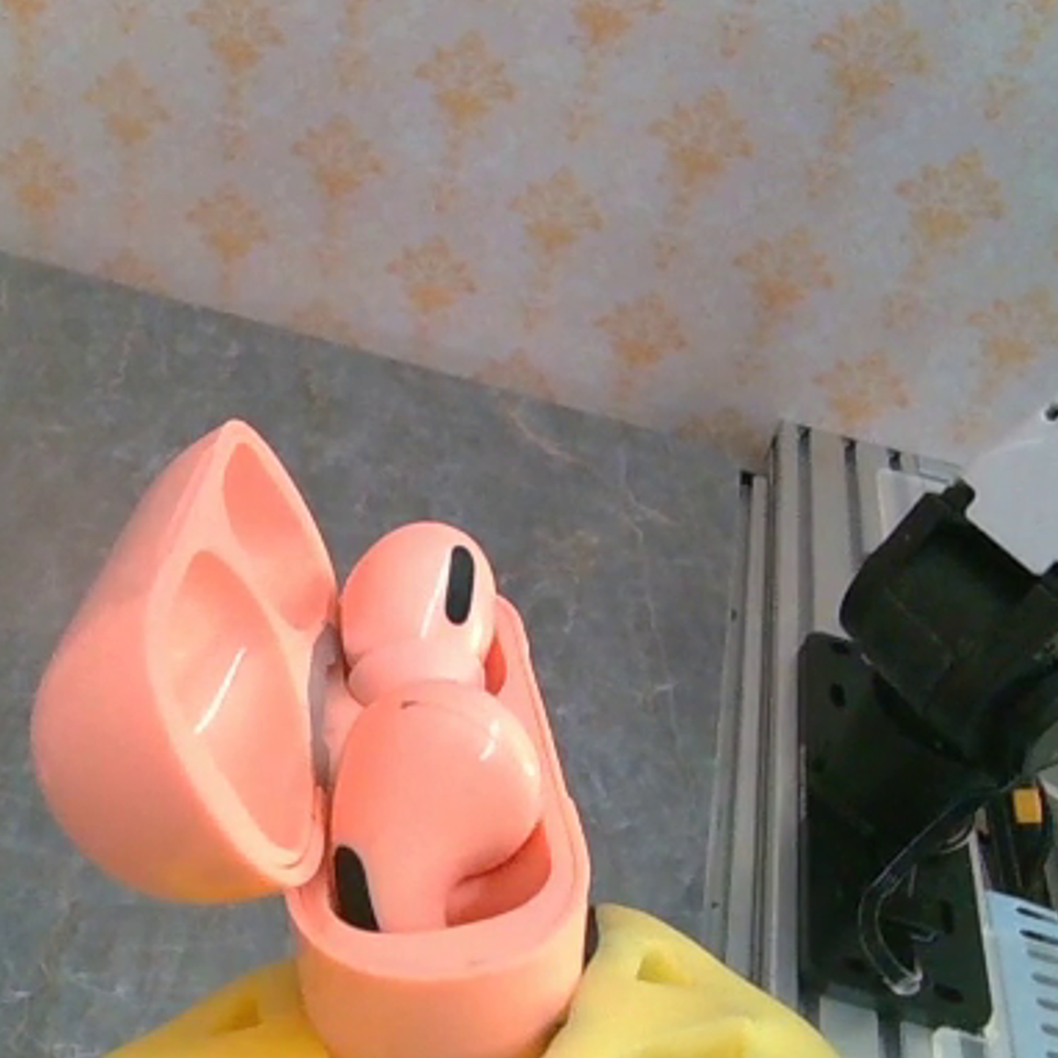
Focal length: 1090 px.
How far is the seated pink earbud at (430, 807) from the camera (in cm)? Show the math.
Actual size ≈ 1.5 cm
Opposite edges: (330, 807), (541, 807)
Size in pixels = 541 − 330 = 211 px
Distance = focal length × actual size / size in pixels = 1090 × 1.5 / 211 = 7.7 cm
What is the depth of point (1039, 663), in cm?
36.3
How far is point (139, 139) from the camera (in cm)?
70.6
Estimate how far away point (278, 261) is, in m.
0.733
